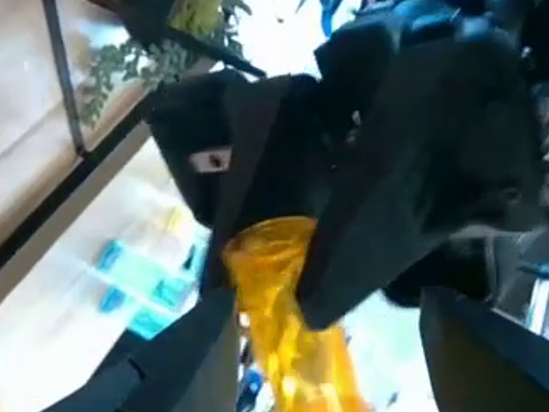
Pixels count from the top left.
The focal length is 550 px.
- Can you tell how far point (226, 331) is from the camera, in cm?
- About 8.7 cm
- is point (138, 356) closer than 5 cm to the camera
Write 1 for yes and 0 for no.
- 0
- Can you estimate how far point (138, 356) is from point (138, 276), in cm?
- About 36.2 cm
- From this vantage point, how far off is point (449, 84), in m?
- About 0.140 m
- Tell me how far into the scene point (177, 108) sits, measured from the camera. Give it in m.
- About 0.211 m
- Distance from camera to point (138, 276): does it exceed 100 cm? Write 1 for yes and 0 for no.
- 0
